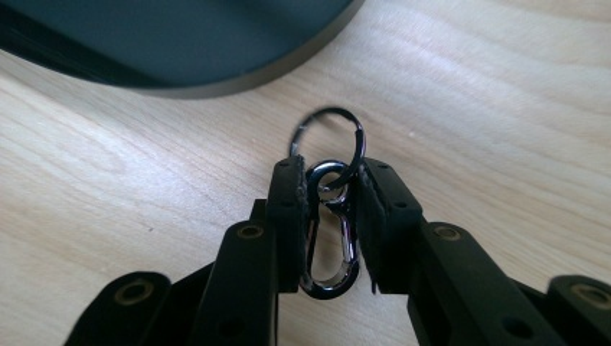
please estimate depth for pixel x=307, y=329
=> 127 mm.
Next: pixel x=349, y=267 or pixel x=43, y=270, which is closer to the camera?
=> Pixel x=349, y=267.
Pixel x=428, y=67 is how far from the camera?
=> 115 mm.
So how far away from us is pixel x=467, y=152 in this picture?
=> 119 mm.
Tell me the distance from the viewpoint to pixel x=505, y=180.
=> 121 mm.
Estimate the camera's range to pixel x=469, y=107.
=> 117 mm.
